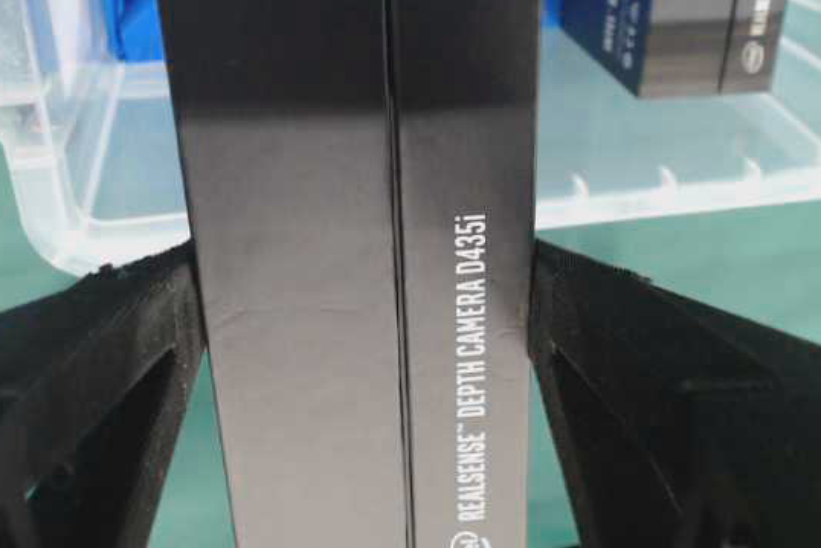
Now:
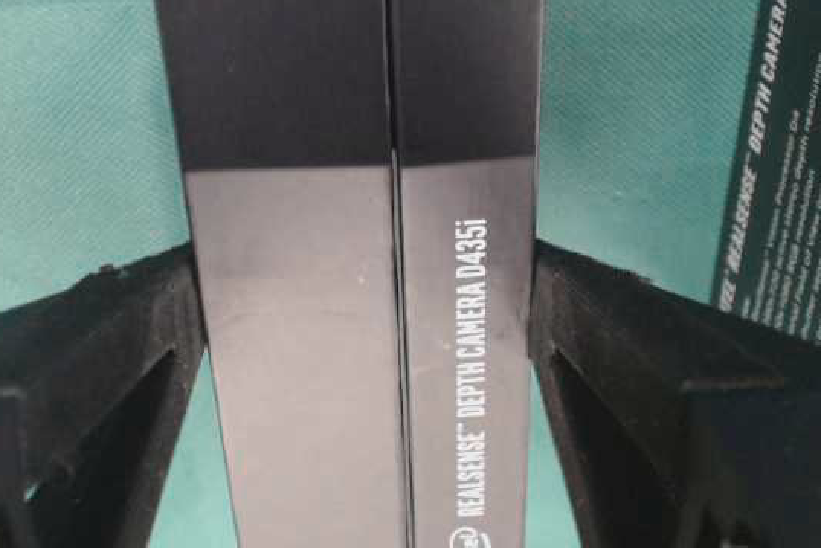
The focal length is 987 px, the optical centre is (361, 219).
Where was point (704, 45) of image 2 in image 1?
hidden
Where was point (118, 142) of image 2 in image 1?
hidden
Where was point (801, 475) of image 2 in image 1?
on the gripper
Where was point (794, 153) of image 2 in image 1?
hidden
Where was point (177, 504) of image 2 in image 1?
hidden
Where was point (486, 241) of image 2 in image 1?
moved
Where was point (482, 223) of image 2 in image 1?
moved
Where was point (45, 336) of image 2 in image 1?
on the gripper
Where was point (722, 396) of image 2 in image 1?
on the gripper
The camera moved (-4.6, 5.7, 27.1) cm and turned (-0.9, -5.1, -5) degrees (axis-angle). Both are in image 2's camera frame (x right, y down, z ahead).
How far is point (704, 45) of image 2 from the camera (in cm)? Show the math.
In image 1: hidden, so can't triangulate
Depth by eye: about 23.3 cm
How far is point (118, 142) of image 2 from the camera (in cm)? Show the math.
In image 1: hidden, so can't triangulate
Depth by eye: about 23.6 cm
